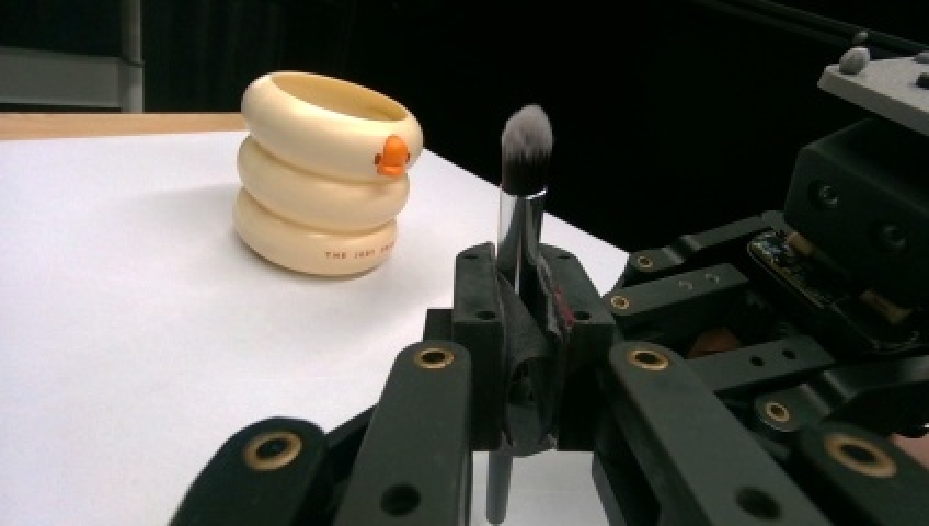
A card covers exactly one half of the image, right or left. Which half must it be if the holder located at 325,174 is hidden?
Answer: left
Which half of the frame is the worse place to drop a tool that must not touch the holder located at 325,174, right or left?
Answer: left
